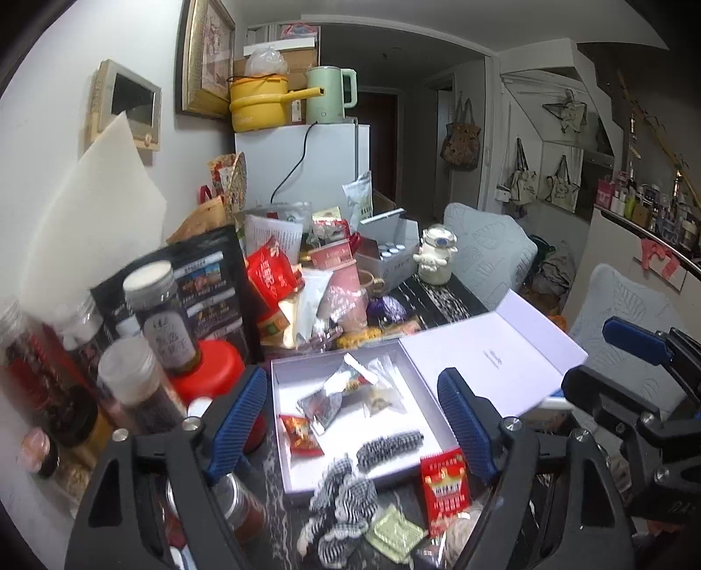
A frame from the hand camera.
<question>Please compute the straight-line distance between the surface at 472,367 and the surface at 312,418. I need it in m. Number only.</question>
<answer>0.260</answer>
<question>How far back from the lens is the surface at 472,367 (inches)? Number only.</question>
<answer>15.0</answer>
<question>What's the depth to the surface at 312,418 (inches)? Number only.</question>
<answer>14.7</answer>
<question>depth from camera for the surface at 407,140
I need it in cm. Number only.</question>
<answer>322.4</answer>
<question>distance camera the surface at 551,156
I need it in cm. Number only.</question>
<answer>162.0</answer>
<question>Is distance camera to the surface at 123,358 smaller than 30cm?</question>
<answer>Yep</answer>
